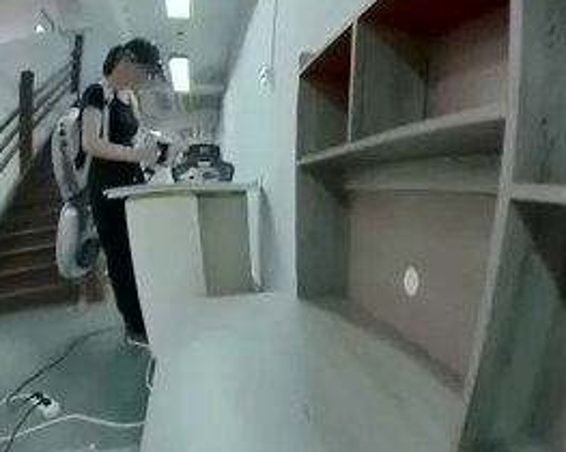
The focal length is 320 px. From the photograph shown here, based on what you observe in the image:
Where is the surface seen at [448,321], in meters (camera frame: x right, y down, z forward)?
(0.256, 0.137, 0.444)

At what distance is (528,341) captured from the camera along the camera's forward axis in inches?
9.66

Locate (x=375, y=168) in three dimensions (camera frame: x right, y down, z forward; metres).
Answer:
(0.182, -0.121, 0.667)

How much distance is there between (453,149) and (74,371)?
1690mm

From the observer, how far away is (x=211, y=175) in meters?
1.897

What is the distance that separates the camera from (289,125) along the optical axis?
4.667ft

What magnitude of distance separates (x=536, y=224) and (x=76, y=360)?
1855mm

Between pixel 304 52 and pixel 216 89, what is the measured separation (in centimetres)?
445.5

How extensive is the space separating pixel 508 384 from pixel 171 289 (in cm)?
133.0

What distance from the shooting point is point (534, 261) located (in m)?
0.235

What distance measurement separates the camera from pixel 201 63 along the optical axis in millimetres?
4275

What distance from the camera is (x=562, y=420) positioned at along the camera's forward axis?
0.221 m

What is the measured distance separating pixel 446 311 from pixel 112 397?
1.253 metres

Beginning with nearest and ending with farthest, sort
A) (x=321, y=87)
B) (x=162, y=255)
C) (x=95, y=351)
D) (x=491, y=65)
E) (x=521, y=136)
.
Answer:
(x=521, y=136), (x=491, y=65), (x=321, y=87), (x=162, y=255), (x=95, y=351)

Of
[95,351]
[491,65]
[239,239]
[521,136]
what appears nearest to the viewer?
[521,136]

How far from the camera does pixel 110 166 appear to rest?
1503 mm

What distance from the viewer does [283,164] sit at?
1.533 meters

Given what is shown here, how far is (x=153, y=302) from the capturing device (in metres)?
1.374

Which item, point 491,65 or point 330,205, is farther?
point 330,205

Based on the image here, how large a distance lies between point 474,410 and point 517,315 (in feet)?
0.340

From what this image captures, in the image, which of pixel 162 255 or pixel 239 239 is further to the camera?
pixel 239 239

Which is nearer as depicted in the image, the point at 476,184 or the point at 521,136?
the point at 521,136

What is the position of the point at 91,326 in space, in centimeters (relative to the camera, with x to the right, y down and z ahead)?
(-123.7, 54.3, 194.1)
